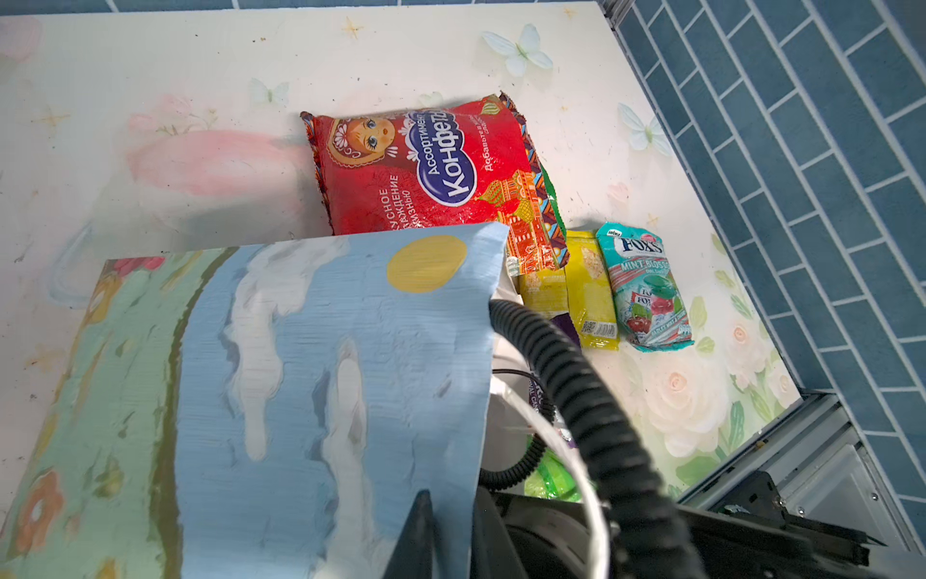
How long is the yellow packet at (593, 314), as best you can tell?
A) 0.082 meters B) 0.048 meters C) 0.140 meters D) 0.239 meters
C

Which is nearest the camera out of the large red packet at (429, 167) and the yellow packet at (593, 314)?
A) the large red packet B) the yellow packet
A

